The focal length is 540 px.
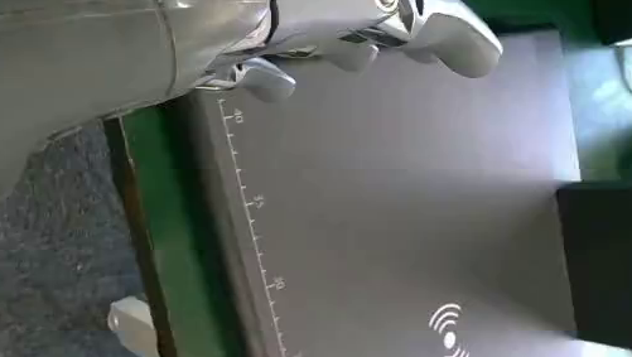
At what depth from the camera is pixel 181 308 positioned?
1.061 feet

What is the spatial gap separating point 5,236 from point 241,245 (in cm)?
76.5

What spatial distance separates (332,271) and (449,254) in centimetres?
10.9

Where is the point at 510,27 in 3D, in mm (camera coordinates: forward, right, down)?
(468, 171, -133)

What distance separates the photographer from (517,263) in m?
0.45

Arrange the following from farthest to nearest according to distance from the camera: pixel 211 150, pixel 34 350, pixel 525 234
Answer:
pixel 34 350 → pixel 525 234 → pixel 211 150

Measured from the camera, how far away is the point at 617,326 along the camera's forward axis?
460 millimetres

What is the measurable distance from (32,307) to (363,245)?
0.78 m

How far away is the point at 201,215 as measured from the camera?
1.057 feet

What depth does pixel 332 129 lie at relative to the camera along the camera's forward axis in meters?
0.35

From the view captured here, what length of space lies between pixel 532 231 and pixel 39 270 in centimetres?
81.8

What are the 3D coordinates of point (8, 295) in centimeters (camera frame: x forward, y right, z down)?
(91.1, -49.7, 19.2)

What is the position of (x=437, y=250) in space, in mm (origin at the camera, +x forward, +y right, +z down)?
(395, 91, 54)

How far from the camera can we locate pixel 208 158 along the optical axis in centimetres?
30.9

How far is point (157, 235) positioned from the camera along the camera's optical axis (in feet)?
1.05

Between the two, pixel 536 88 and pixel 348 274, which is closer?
pixel 348 274

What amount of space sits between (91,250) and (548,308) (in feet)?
2.63

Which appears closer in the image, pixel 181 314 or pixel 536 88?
pixel 181 314

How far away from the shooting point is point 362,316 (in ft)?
1.16

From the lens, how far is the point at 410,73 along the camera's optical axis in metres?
0.39

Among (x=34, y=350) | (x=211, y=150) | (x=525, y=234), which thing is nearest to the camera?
(x=211, y=150)

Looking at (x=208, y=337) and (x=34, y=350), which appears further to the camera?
(x=34, y=350)

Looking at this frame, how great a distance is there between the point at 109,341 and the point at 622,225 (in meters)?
0.87
